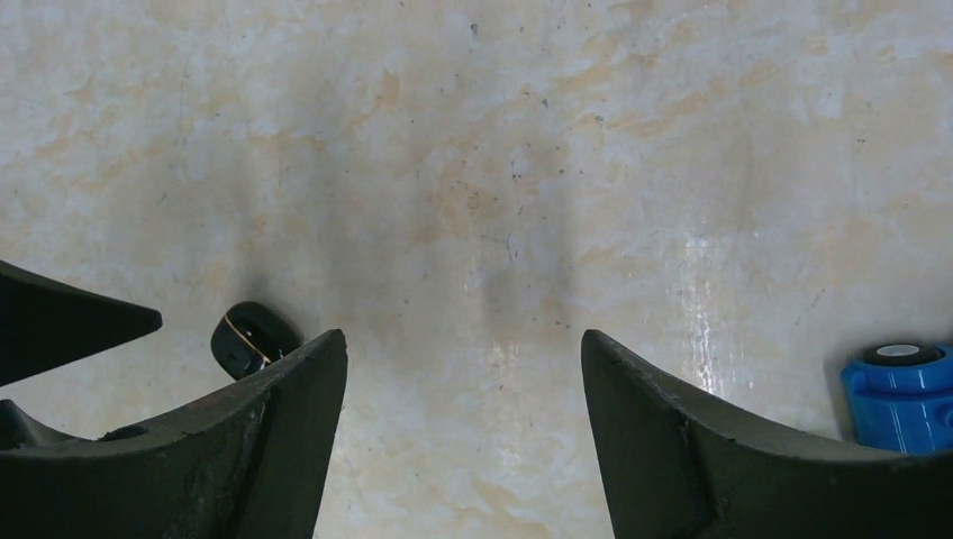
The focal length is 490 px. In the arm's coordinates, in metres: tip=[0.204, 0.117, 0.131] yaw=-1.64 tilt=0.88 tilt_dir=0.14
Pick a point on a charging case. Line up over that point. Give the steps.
Charging case: at (253, 335)
Going straight down, the gripper lands at: (519, 307)
Error right in the image ~ -0.151 m
Error up in the image ~ -0.019 m
Image right, in the arm's axes = (cos(yaw), sin(yaw)) = (cos(-1.64), sin(-1.64)) = (-0.069, -0.998)
Image up, in the arm's axes = (-sin(yaw), cos(yaw)) = (0.998, -0.069)
Move = error right * image right + error up * image up = -0.151 * (-0.069, -0.998) + (-0.019) * (0.998, -0.069) = (-0.009, 0.152) m
Goal = tip + move = (0.204, 0.117) + (-0.009, 0.152) = (0.195, 0.269) m
Length of the move = sqrt((-0.009)**2 + 0.152**2) = 0.152 m
Lined up before moving (within 0.02 m)? 0.152 >= 0.02, so no
